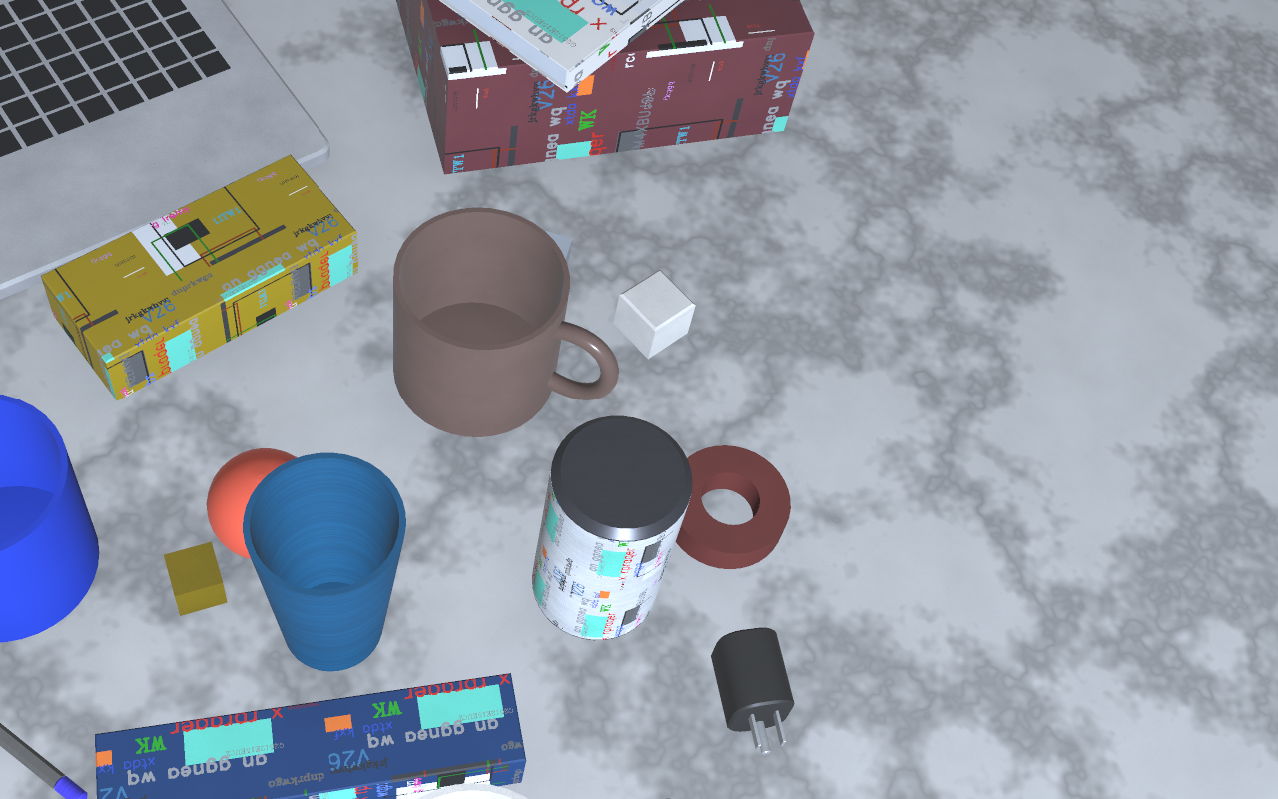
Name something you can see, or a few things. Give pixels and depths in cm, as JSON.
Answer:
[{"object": "cube", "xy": [653, 314], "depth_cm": 87.1}]

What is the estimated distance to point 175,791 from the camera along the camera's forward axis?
0.692m

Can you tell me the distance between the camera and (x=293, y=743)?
0.711 meters

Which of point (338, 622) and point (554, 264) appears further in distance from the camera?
point (554, 264)

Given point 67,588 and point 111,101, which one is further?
point 111,101

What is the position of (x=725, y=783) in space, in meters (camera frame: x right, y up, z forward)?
(0.043, -0.191, 0.765)

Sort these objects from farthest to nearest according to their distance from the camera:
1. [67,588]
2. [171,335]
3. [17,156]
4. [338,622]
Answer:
[17,156]
[171,335]
[67,588]
[338,622]

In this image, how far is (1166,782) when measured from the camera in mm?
797

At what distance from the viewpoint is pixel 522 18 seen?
87.5cm

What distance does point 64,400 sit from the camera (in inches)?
32.55

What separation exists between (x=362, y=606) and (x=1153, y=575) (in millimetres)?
444

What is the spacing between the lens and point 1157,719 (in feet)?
2.674

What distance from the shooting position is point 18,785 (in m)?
0.718

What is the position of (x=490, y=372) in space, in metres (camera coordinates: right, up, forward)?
(-0.076, 0.014, 0.794)

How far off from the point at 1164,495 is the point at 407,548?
434 millimetres

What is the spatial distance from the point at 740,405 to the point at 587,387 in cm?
9.8

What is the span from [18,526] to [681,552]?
34.1 centimetres

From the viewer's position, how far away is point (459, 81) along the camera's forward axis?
2.877 feet
